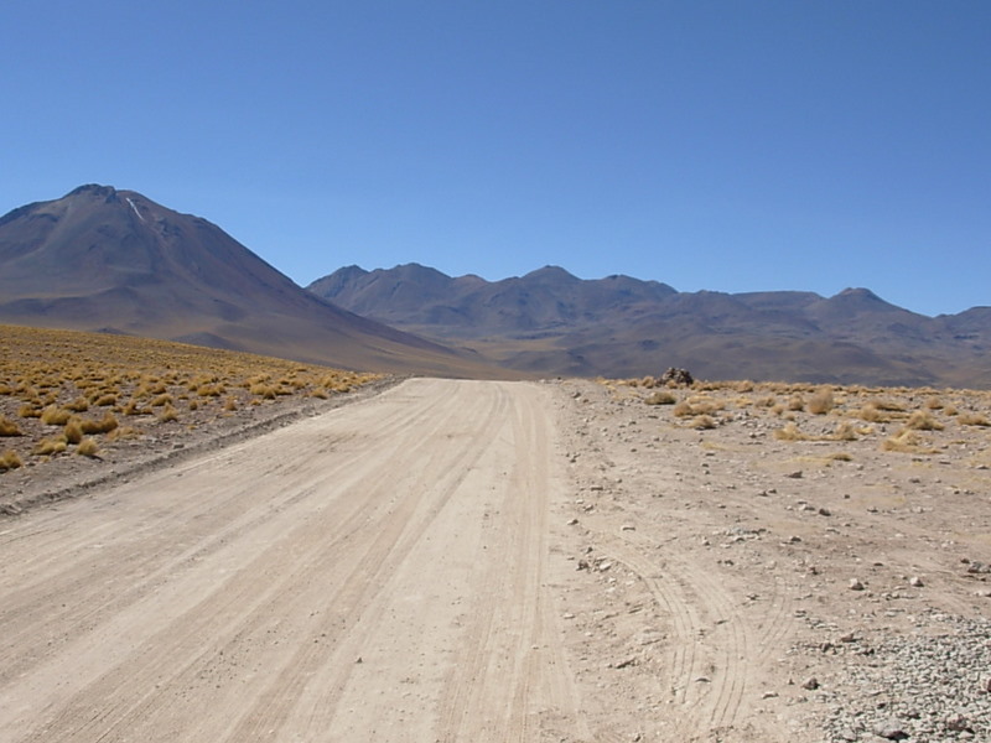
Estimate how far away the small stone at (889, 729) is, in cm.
462.9
